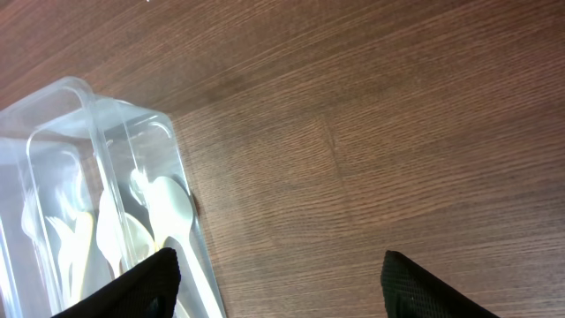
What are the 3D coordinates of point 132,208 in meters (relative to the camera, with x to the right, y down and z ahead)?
(-0.155, 0.053, 0.301)

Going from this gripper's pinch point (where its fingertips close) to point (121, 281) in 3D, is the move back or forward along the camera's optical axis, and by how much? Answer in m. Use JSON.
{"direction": "back", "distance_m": 0.026}

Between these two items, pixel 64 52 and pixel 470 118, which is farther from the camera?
pixel 64 52

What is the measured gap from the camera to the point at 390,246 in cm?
22.7

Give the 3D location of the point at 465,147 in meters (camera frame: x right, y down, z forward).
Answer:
(0.137, -0.008, 0.209)

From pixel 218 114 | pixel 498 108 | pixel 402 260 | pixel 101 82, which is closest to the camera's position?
pixel 402 260

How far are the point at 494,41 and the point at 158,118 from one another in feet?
0.971

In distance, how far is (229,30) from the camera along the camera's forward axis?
26.8cm

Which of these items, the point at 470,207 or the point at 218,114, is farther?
the point at 218,114

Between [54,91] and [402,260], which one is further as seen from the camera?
[54,91]

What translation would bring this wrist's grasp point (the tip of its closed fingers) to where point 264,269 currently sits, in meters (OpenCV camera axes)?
(-0.014, 0.067, 0.167)

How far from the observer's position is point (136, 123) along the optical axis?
0.299 m

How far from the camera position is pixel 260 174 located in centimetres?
26.1

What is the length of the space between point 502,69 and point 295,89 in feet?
0.500

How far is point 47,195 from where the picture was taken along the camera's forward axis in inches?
13.73

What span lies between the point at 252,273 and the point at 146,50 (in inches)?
9.80

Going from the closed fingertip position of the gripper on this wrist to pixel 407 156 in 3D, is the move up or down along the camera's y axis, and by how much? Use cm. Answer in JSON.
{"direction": "up", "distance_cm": 3.6}

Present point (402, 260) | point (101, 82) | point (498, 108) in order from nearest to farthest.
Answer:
1. point (402, 260)
2. point (498, 108)
3. point (101, 82)

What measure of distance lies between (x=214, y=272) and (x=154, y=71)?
0.212 metres

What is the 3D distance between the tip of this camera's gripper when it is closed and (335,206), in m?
0.153

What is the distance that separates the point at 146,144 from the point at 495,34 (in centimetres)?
31.7

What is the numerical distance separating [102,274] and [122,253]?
2.52 inches

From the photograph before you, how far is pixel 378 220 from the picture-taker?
0.753 ft

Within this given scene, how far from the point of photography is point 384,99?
0.743ft

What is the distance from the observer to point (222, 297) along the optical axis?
276 millimetres

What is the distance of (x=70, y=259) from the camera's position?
0.338 meters

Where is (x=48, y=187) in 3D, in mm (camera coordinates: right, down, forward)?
(-284, 36, 348)
